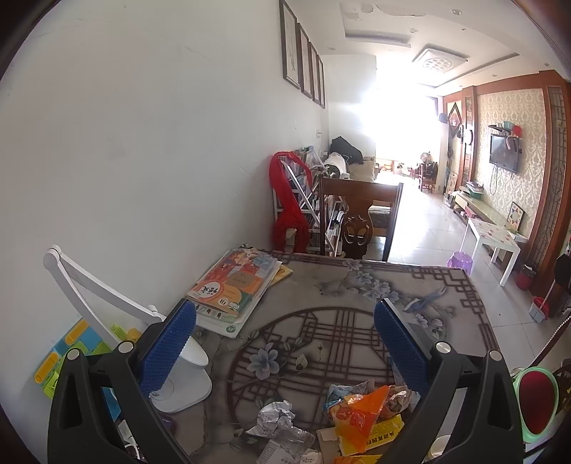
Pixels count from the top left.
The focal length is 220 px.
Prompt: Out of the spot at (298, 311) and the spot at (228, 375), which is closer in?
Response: The nearer one is the spot at (228, 375).

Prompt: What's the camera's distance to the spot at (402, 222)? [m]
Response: Somewhere near 2.75 metres.

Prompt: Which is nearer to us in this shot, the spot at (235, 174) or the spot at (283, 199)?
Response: The spot at (235, 174) is closer.

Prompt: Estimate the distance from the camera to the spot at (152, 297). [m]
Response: Its depth is about 0.47 metres.

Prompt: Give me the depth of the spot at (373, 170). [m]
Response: About 3.12 metres.

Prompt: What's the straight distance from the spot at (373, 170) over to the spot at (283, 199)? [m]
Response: Just about 2.57 metres.

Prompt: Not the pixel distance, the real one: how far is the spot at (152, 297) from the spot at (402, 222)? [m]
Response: Straight line: 3.04 metres.

